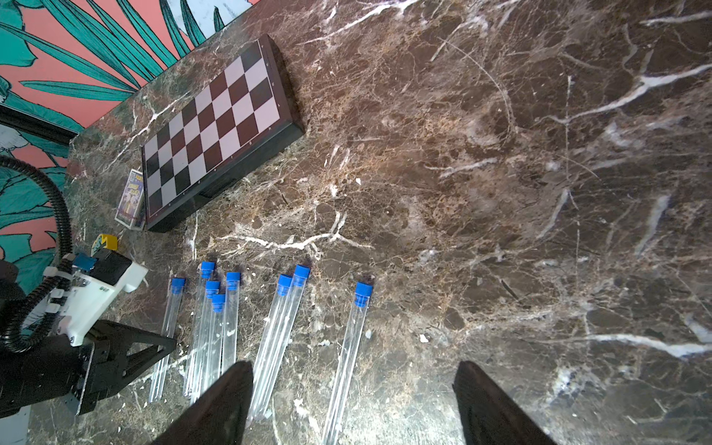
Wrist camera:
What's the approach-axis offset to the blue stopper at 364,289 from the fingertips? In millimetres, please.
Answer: About 126 millimeters
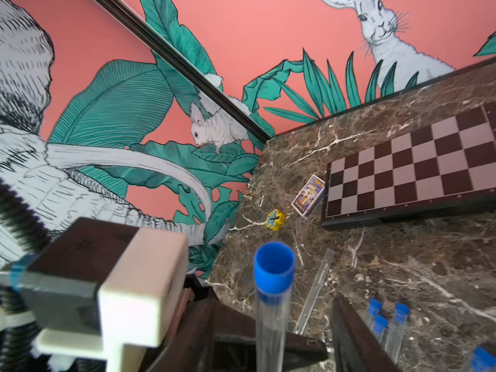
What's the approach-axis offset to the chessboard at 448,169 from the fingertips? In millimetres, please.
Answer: About 229 millimeters
